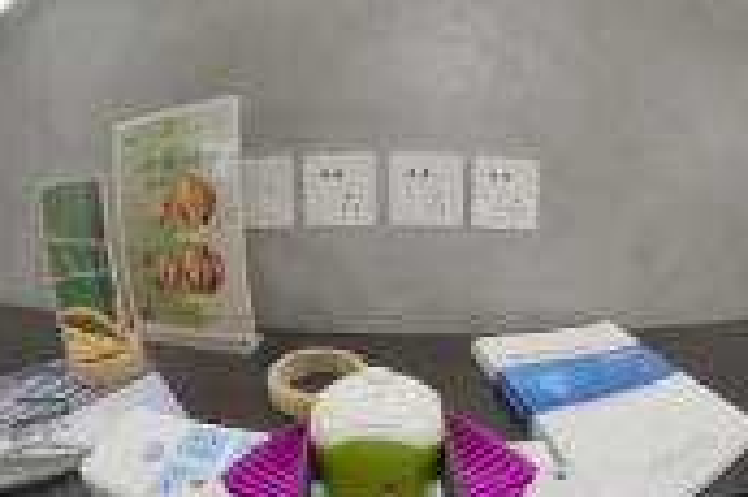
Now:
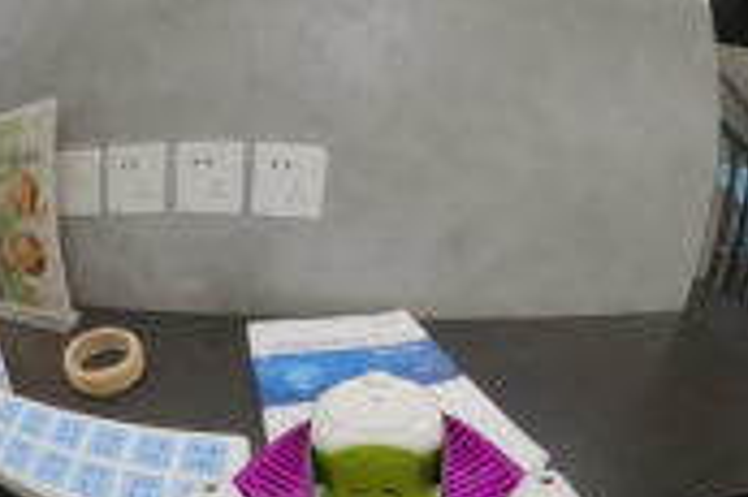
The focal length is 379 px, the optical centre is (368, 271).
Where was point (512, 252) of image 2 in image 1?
[685, 260]
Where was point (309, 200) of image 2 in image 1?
[526, 213]
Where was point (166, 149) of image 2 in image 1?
[375, 158]
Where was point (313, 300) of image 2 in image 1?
[525, 315]
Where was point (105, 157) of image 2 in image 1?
[300, 166]
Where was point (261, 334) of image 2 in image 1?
[494, 348]
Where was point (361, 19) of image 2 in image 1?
[549, 38]
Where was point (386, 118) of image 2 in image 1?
[585, 133]
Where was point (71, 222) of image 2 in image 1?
[254, 235]
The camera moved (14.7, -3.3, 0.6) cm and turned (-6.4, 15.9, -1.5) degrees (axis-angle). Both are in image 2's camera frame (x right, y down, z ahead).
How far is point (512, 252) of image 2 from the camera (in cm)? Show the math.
Same point in image 1: (685, 260)
Lens distortion: too large to triangulate
Estimated depth ≈ 55.0 cm
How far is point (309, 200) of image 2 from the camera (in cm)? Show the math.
Same point in image 1: (526, 213)
Lens distortion: too large to triangulate
Estimated depth ≈ 46.4 cm
